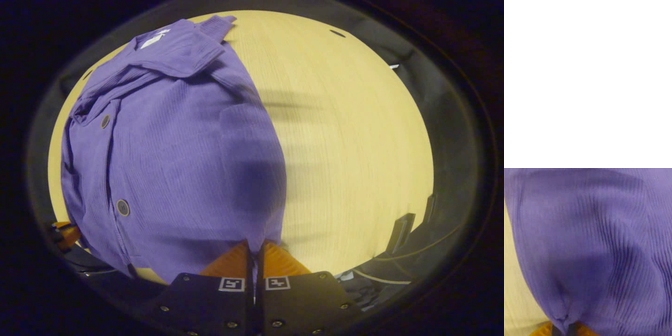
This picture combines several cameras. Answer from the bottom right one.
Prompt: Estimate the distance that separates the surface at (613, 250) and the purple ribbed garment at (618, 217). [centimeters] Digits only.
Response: 3.0

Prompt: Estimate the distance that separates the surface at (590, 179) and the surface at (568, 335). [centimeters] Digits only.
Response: 14.0

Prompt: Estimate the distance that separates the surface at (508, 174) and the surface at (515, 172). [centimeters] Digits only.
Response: 0.7

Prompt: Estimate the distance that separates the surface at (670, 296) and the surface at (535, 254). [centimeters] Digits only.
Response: 12.0

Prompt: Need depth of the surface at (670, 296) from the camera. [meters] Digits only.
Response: 0.131

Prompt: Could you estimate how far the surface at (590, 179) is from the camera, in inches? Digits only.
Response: 5.1

